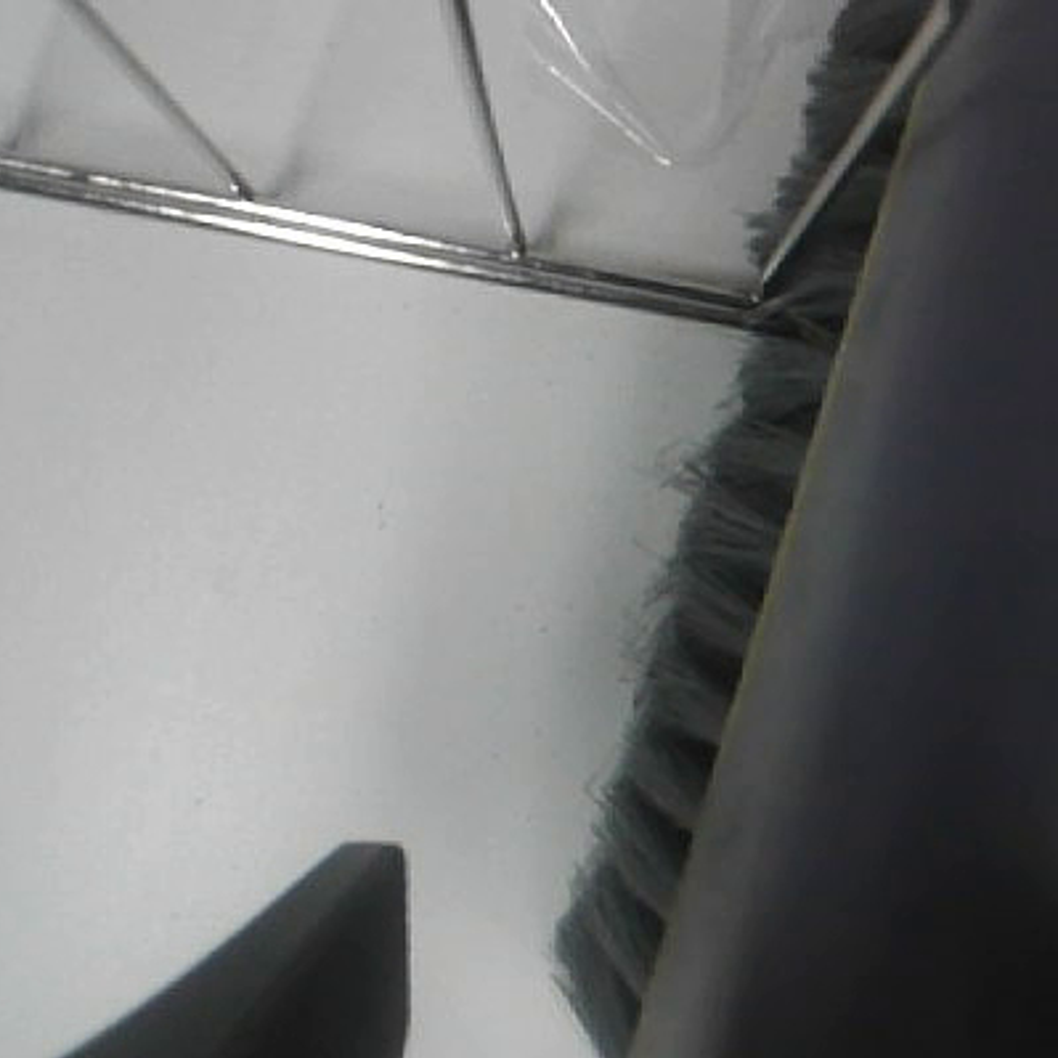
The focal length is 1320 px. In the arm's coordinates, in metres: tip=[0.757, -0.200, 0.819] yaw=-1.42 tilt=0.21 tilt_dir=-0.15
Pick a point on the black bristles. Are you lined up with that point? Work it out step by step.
Black bristles: at (693, 666)
Where the gripper would land: (725, 934)
Offset right in the image ≈ 0.002 m
Offset up in the image ≈ 0.008 m
Image right, in the arm's axes = (cos(yaw), sin(yaw)) = (cos(-1.42), sin(-1.42)) = (0.150, -0.989)
Image up, in the arm's axes = (-sin(yaw), cos(yaw)) = (0.989, 0.150)
Move = offset right · image right + offset up · image up = 0.002 · (0.150, -0.989) + 0.008 · (0.989, 0.150) = (0.008, -0.001) m
Target = tip + move = (0.757, -0.200) + (0.008, -0.001) = (0.765, -0.201) m
Distance to move = √(0.008² + (-0.001)²) = 0.008 m
Lined up (within 0.02 m)? 0.008 < 0.02, so yes
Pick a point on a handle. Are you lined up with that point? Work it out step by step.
Handle: at (987, 666)
Where the gripper would land: (725, 934)
Offset right in the image ≈ 0.018 m
Offset up in the image ≈ 0.029 m
Image right, in the arm's axes = (cos(yaw), sin(yaw)) = (cos(-1.42), sin(-1.42)) = (0.150, -0.989)
Image up, in the arm's axes = (-sin(yaw), cos(yaw)) = (0.989, 0.150)
Move = offset right · image right + offset up · image up = 0.018 · (0.150, -0.989) + 0.029 · (0.989, 0.150) = (0.031, -0.013) m
Target = tip + move = (0.757, -0.200) + (0.031, -0.013) = (0.788, -0.213) m
Distance to move = √(0.031² + (-0.013)²) = 0.034 m
Lined up (within 0.02 m)? 0.034 ≥ 0.02, so no
